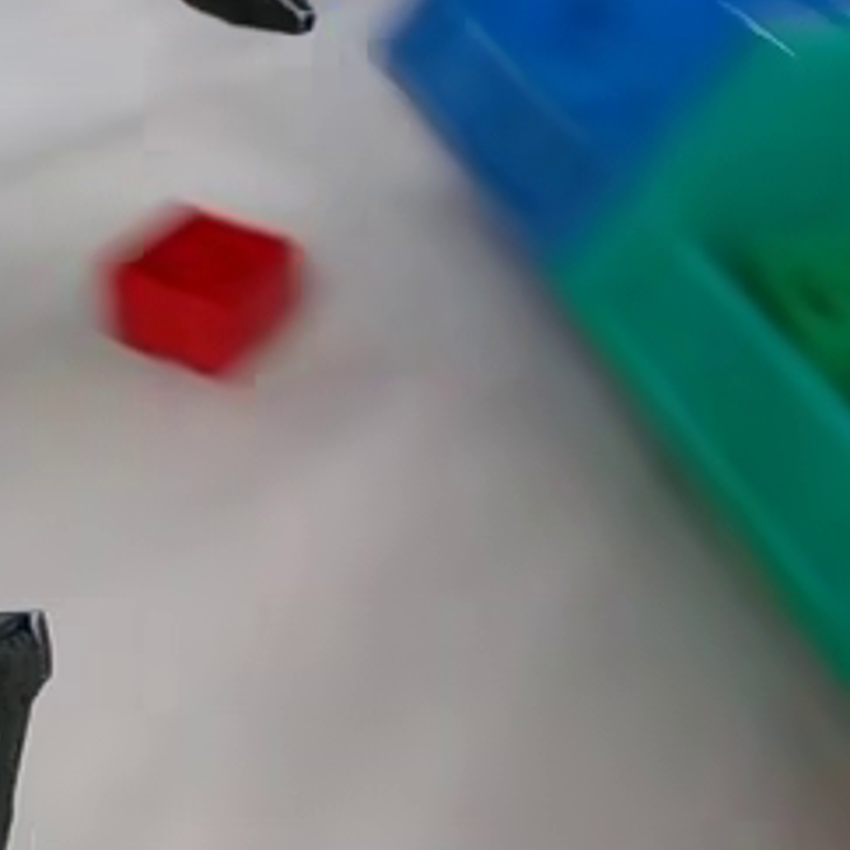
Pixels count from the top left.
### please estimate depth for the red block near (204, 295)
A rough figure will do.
12 inches

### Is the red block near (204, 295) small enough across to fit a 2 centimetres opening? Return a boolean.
false

